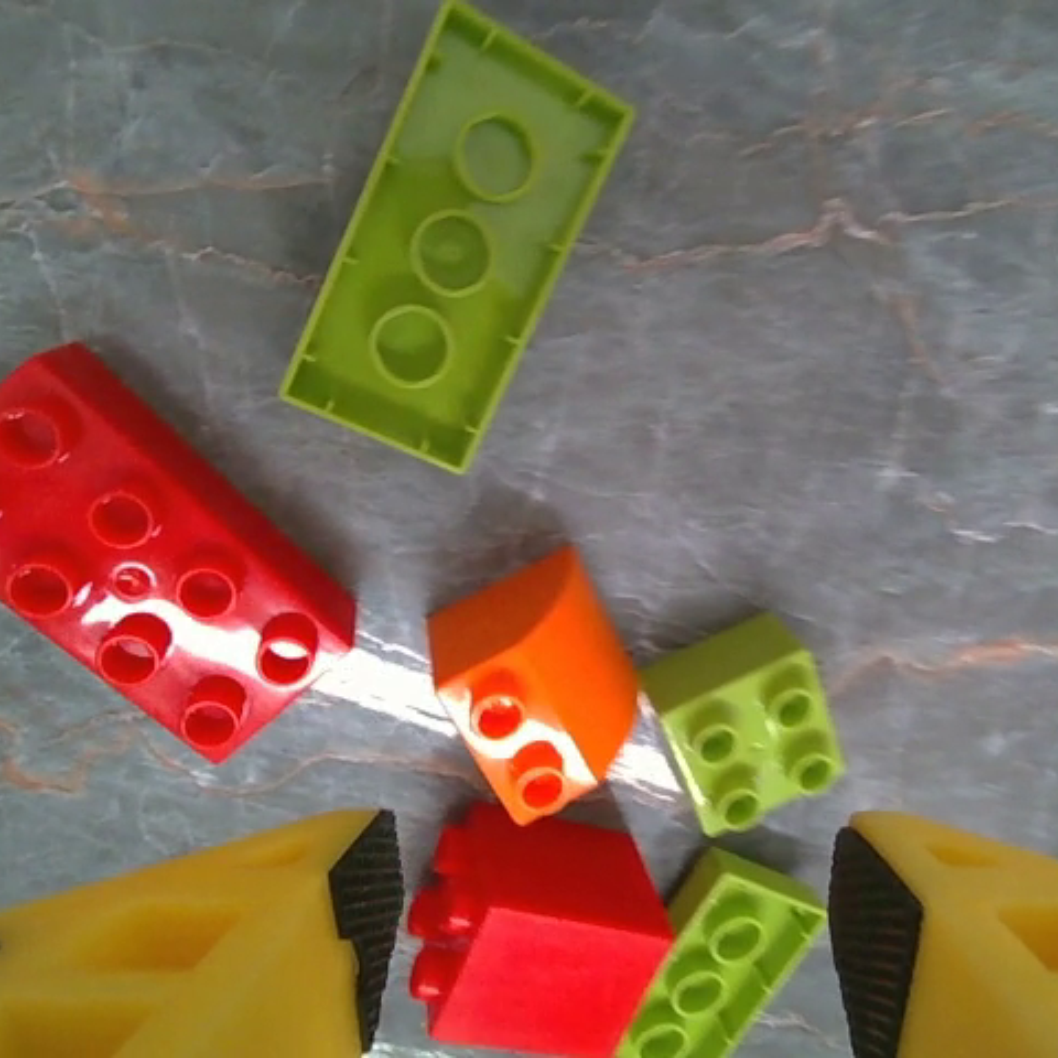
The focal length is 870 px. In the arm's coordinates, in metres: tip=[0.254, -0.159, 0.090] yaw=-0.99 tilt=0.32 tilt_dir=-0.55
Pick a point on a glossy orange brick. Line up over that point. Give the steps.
Glossy orange brick: at (534, 673)
Where the gripper would land: (525, 648)
Offset right in the image: about 0.002 m
Offset up in the image: about -0.005 m
Image right, in the arm's axes = (cos(yaw), sin(yaw)) = (cos(-0.99), sin(-0.99)) = (0.549, -0.836)
Image up, in the arm's axes = (-sin(yaw), cos(yaw)) = (0.836, 0.549)
Move = offset right * image right + offset up * image up = 0.002 * (0.549, -0.836) + (-0.005) * (0.836, 0.549) = (-0.003, -0.004) m
Goal = tip + move = (0.254, -0.159) + (-0.003, -0.004) = (0.251, -0.163) m
Length of the move = sqrt((-0.003)^2 + (-0.004)^2) = 0.005 m
Lined up to begin with (within 0.02 m)? 0.005 < 0.02, so yes
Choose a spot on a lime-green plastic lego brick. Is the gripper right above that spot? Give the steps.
Lime-green plastic lego brick: at (499, 148)
Where the gripper would land: (525, 648)
Offset right in the image: about 0.004 m
Offset up in the image: about 0.077 m
Image right, in the arm's axes = (cos(yaw), sin(yaw)) = (cos(-0.99), sin(-0.99)) = (0.549, -0.836)
Image up, in the arm's axes = (-sin(yaw), cos(yaw)) = (0.836, 0.549)
Move = offset right * image right + offset up * image up = 0.004 * (0.549, -0.836) + 0.077 * (0.836, 0.549) = (0.067, 0.039) m
Goal = tip + move = (0.254, -0.159) + (0.067, 0.039) = (0.321, -0.120) m
Length of the move = sqrt(0.067^2 + 0.039^2) = 0.078 m
Lined up (within 0.02 m)? 0.078 >= 0.02, so no
